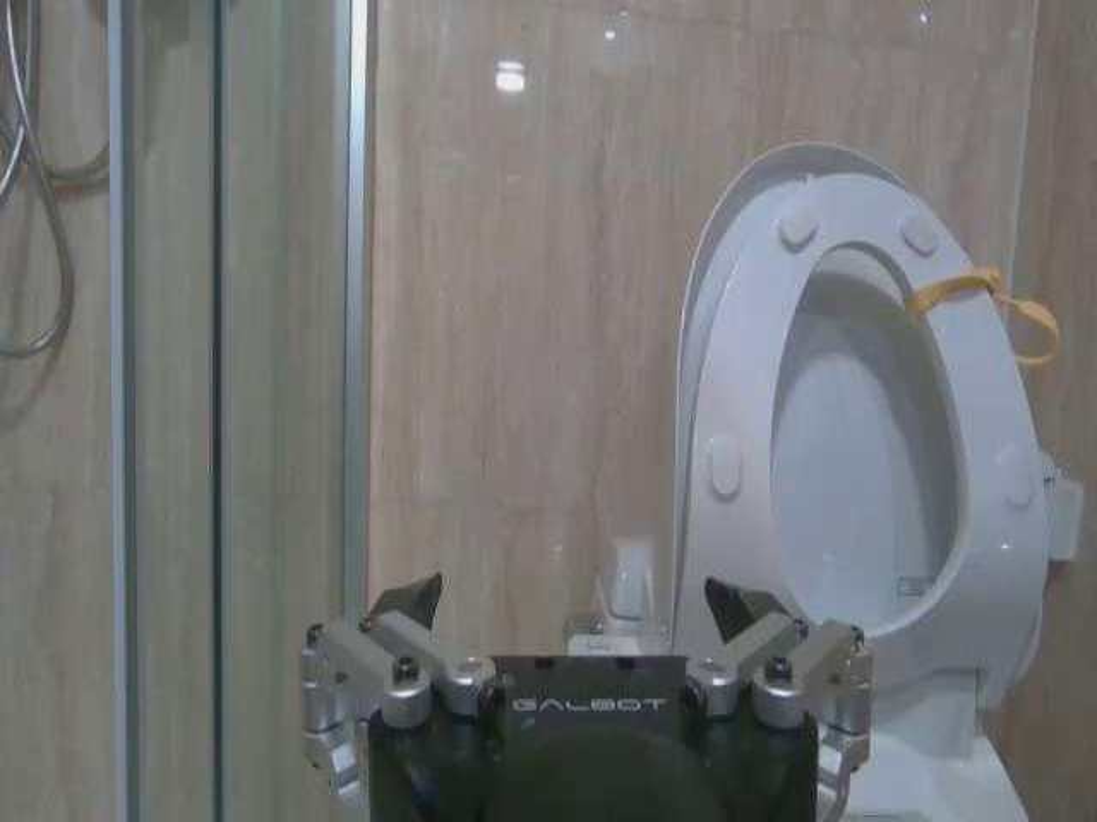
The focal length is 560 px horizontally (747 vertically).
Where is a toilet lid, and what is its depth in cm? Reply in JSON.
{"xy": [859, 475], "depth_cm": 63.0}
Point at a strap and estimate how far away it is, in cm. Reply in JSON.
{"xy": [977, 278], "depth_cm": 56.2}
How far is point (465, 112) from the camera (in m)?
0.836
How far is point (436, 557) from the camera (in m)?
0.823
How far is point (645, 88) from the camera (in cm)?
86.2
